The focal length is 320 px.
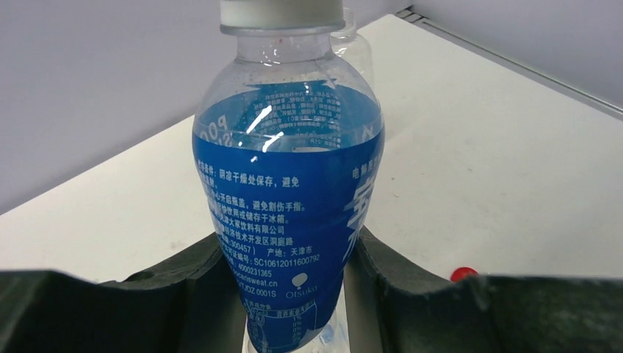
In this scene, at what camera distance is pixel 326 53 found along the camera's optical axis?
0.08 metres

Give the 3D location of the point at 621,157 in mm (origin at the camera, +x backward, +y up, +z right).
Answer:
(-416, 31, 413)

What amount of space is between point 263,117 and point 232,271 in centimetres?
4.9

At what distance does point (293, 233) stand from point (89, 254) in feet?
1.69

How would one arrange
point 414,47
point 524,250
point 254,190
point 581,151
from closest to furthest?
point 254,190 < point 524,250 < point 581,151 < point 414,47

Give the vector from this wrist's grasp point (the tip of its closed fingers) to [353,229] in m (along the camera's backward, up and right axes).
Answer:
(0.057, 0.003, 0.018)

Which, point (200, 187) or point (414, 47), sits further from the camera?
point (414, 47)

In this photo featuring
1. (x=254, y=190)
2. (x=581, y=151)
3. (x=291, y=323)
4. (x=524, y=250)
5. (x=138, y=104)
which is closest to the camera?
(x=254, y=190)

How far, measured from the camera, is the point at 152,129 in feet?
1.97

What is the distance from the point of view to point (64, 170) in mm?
560

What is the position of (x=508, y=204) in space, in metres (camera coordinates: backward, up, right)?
(-0.403, -0.031, 0.254)

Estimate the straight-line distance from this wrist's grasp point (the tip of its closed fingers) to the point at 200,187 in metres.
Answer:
0.40

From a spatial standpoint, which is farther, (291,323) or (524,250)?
(524,250)

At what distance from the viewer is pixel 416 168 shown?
0.46 metres

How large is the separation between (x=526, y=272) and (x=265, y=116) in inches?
15.50

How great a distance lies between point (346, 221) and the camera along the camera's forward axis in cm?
8.6

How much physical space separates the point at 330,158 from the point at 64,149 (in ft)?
2.07

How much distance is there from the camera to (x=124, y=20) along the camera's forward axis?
46.7cm

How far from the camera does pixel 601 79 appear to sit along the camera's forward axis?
50.3 cm

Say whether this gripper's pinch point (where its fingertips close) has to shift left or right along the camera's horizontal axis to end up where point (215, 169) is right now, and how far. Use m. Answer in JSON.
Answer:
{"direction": "left", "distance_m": 0.017}

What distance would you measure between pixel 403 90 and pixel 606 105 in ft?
1.00

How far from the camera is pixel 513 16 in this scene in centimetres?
56.9

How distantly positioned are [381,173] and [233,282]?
0.39 meters

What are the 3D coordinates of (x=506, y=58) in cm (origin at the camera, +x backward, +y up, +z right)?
(-60.4, 23.4, 37.8)

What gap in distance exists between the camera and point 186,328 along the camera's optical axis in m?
0.06

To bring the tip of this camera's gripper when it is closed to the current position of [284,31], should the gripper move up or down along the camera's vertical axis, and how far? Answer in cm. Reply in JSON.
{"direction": "up", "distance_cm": 5.2}

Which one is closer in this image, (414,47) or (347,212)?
(347,212)
